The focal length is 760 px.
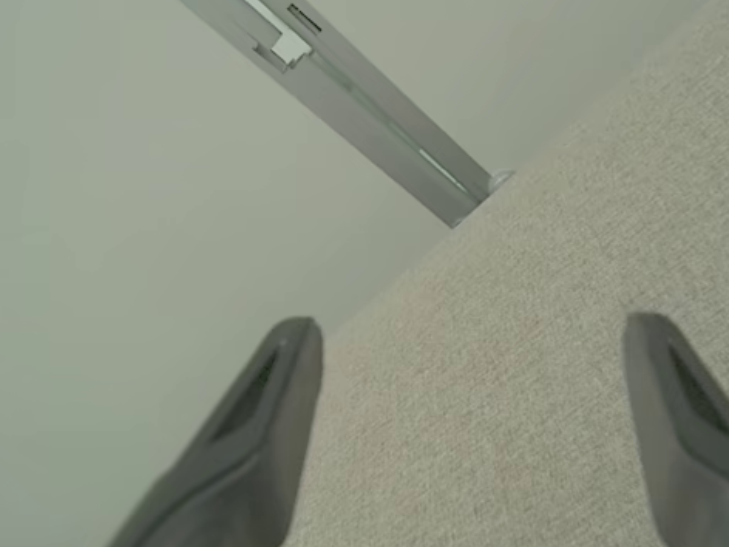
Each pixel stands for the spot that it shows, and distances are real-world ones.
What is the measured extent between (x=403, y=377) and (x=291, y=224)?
0.456 m

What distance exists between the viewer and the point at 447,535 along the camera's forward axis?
28.2cm

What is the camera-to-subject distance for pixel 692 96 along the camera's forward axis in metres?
0.342

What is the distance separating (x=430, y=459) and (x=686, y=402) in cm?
24.1

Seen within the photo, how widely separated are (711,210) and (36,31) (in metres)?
0.650

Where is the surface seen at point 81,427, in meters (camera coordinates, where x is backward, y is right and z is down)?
(-0.993, -0.354, 0.195)

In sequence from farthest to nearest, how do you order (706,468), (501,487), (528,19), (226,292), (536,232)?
1. (226,292)
2. (528,19)
3. (536,232)
4. (501,487)
5. (706,468)

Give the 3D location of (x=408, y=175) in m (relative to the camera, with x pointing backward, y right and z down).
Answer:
(-0.783, 0.046, -0.100)

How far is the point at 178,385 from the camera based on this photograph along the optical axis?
0.947 m

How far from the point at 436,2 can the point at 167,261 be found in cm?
39.8

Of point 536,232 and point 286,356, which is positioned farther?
point 536,232

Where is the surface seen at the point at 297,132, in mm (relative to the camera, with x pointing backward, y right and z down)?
(-762, -65, -139)

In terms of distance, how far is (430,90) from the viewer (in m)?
0.740

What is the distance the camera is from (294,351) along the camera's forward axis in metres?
0.100

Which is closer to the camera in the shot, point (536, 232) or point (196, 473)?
point (196, 473)

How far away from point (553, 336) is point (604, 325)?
27 millimetres

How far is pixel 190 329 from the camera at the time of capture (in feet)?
2.953

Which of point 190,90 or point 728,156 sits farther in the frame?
point 190,90

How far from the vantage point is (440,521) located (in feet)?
0.949

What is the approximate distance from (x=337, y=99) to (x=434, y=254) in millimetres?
314

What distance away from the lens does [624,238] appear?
309 mm

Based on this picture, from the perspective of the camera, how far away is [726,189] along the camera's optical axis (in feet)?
0.907

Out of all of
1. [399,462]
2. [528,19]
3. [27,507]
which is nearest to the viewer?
[399,462]
